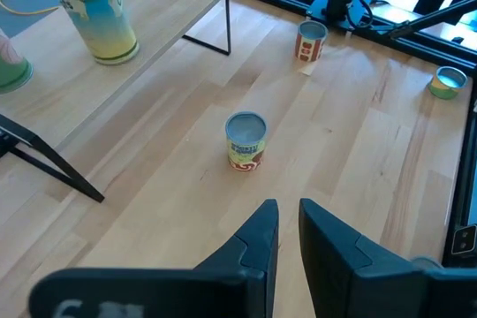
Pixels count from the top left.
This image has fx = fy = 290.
[request] Panning a tight window horizontally from the yellow-green can @ (245, 126) toward the green can @ (2, 67): is that a pan to the right or left?
[reply] Left.
[request] If you extend the line from the yellow-green can @ (245, 126) through the green can @ (2, 67) beyond the green can @ (2, 67), does it keep heading left or right horizontally?
[reply] Left.
[request] Which is safer from a crop that removes the bottom part of the photo, the green can @ (2, 67) or the yellow-green can @ (245, 126)?
[reply] The green can.
